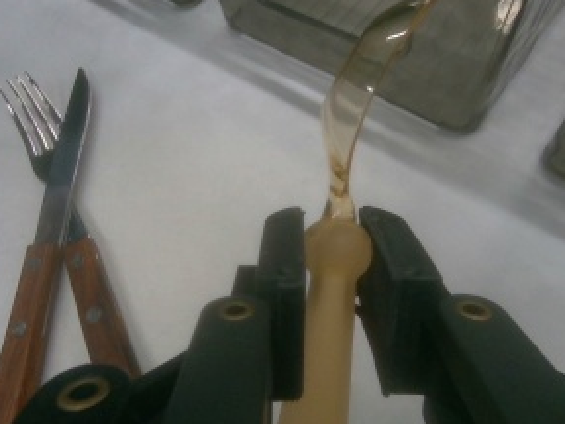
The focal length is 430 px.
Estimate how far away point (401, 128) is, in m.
0.196
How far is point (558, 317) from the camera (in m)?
0.152
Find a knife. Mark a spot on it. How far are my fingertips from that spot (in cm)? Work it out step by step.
Where the fingertips would meet: pixel (327, 237), depth ≈ 11.2 cm
Knife: pixel (18, 373), depth ≈ 15.9 cm
Ahead = object depth - fingertip depth = 15.9 - 11.2 = 4.7 cm
Right of the fingertips ≈ -11.2 cm
Down from the fingertips ≈ 5.4 cm
Straight-line distance = sqrt(ahead^2 + right^2 + down^2) = sqrt(4.7^2 + (-11.2)^2 + 5.4^2) = 13.3 cm
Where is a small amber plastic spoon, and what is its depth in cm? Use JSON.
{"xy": [312, 423], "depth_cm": 7.3}
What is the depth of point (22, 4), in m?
0.281
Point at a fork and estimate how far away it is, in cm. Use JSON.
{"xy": [38, 118], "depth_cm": 23.2}
